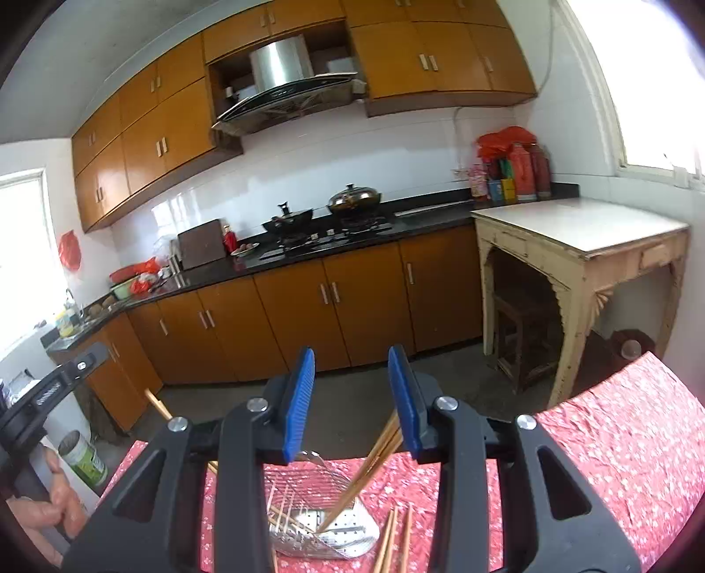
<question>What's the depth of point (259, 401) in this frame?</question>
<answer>0.08 m, roughly.</answer>
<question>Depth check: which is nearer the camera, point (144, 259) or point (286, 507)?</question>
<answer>Point (286, 507), I think.</answer>
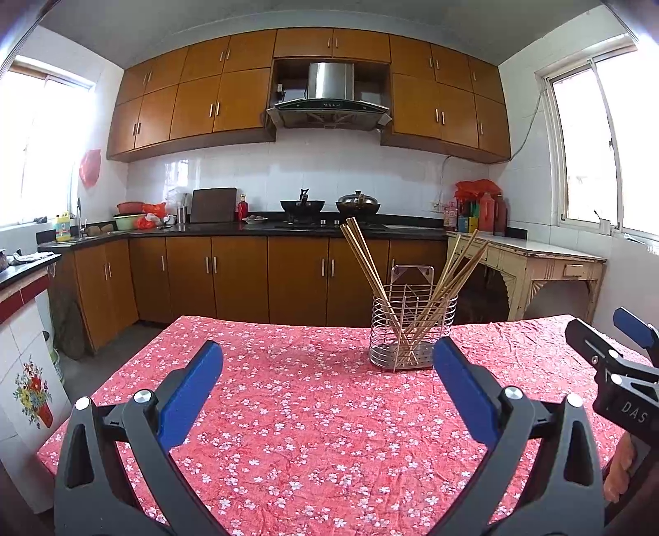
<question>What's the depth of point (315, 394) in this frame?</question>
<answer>0.33 m, roughly.</answer>
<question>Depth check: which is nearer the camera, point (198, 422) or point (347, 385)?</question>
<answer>Point (198, 422), I think.</answer>
